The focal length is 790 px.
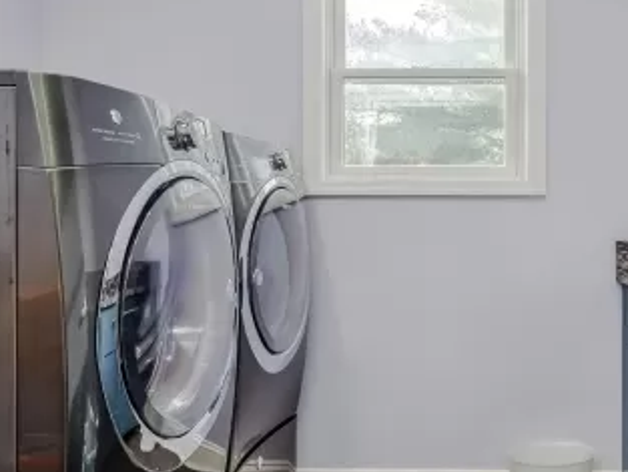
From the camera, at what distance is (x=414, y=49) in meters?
2.90

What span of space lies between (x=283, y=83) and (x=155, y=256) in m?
1.53

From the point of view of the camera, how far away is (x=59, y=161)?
123 cm

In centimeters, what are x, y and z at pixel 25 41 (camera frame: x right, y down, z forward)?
(-98, -68, 291)

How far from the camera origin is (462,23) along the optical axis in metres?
2.87

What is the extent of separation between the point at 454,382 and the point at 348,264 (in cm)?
58

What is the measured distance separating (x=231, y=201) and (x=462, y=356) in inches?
48.8

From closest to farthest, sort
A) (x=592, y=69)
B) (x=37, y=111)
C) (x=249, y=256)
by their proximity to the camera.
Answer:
(x=37, y=111) → (x=249, y=256) → (x=592, y=69)

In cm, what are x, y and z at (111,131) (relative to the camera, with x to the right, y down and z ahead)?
(-32, -17, 135)

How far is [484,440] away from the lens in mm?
2827

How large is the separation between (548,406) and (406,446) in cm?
54

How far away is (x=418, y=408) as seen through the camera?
2.87 meters

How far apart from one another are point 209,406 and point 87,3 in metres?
1.82

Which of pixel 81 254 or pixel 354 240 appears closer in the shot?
pixel 81 254

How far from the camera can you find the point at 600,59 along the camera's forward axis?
272cm

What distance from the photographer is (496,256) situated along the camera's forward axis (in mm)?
2802

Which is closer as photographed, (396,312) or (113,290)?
(113,290)

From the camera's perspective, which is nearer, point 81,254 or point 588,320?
point 81,254

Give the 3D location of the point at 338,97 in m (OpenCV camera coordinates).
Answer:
(0.10, -0.51, 2.92)

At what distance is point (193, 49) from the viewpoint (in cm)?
294

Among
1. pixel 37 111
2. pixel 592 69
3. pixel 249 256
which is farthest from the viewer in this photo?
pixel 592 69

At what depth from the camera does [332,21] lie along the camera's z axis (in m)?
2.90

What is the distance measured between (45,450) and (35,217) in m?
0.34
